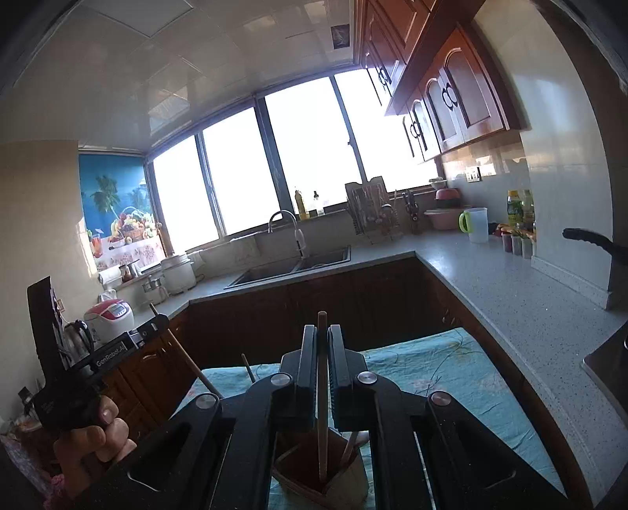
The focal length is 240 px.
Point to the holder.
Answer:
(322, 477)

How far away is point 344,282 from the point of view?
4.176ft

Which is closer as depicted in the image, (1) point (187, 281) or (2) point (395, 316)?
(2) point (395, 316)

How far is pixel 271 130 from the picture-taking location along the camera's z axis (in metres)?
1.777

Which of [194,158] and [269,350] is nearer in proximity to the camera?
[269,350]

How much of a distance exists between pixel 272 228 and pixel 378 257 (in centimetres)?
83.0

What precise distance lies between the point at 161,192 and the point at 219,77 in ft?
4.427

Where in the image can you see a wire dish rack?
[372, 211]

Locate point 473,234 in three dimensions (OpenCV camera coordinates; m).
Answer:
(0.751, -0.167, 0.993)

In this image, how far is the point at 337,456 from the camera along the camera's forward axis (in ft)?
0.698

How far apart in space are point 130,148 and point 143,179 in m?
0.386

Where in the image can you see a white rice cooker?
(110, 318)

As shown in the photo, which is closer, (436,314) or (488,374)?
(488,374)

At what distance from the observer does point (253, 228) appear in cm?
199.2

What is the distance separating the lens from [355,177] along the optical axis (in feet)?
5.916

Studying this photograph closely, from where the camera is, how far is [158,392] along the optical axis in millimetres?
972

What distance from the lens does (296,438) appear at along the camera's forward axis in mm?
257

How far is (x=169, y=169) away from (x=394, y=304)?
2.368 metres

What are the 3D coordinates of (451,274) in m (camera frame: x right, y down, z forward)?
(0.470, 0.017, 0.768)

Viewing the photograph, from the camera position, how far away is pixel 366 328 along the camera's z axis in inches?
52.44
